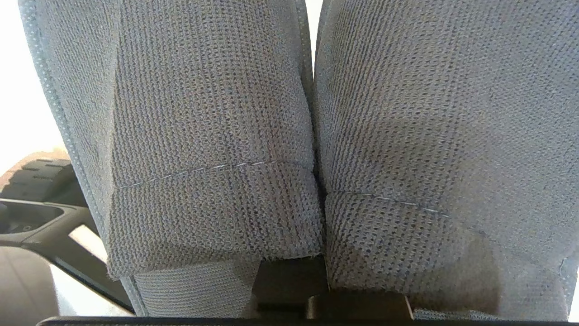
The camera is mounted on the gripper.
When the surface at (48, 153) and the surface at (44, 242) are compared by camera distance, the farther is the surface at (48, 153).
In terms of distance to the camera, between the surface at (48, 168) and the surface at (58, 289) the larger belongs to the surface at (48, 168).
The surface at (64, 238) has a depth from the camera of 26 centimeters.
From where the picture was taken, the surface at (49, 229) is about 26 centimeters away.
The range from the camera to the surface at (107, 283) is 27 centimeters.
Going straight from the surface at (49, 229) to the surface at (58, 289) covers 5 centimeters.
